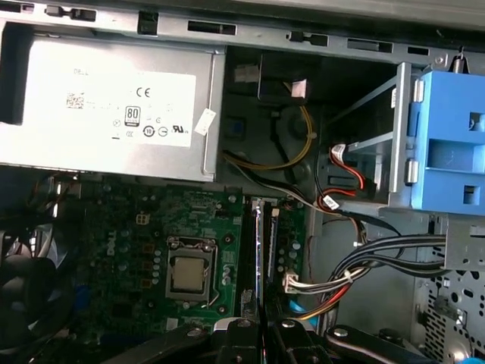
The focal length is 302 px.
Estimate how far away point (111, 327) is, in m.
0.315
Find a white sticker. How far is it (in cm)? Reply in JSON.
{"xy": [133, 110], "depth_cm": 17.7}
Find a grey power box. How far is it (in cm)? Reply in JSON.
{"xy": [114, 107], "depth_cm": 17.6}
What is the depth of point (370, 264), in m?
0.266
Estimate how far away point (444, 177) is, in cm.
17.1
